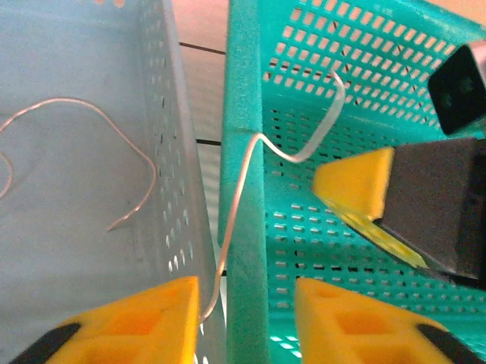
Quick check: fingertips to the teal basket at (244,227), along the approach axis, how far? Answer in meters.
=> ~0.020m
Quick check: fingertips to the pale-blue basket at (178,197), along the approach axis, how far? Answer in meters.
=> ~0.060m
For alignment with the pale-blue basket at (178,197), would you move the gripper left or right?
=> left
